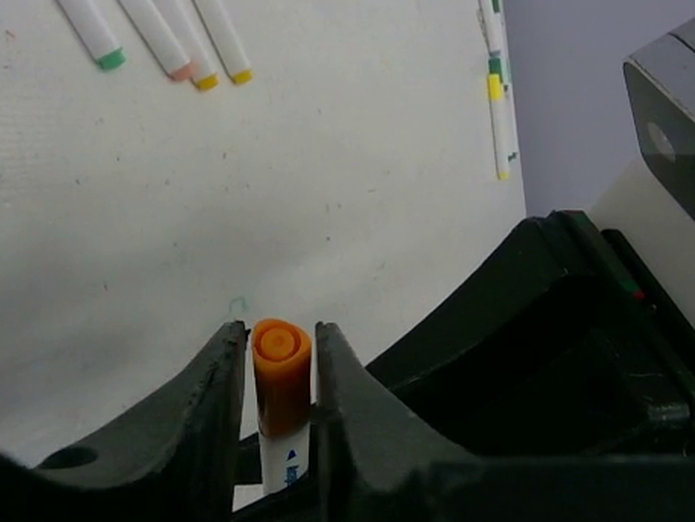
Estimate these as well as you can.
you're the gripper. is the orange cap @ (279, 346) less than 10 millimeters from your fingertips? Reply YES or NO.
NO

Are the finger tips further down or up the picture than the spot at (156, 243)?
down

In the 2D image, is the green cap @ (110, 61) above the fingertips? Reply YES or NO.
YES

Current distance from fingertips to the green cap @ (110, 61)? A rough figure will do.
~171 millimeters

